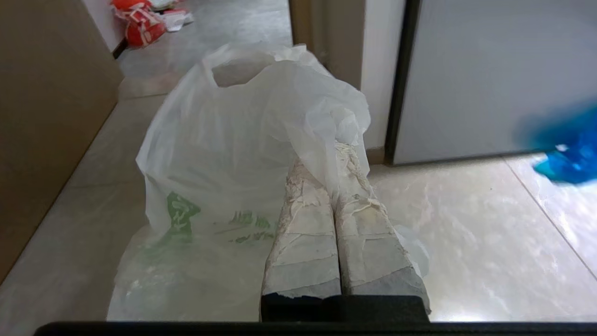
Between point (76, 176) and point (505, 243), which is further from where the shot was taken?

Of the pair point (505, 243) and point (76, 176), the one farther out is point (76, 176).

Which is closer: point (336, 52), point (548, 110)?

Point (336, 52) and point (548, 110) differ in depth, and the closer of them is point (548, 110).

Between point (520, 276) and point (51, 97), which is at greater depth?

Given point (520, 276) and point (51, 97), the farther one from the lens is point (51, 97).

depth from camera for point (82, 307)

The camera is separated from point (82, 307) by 31.6 in.

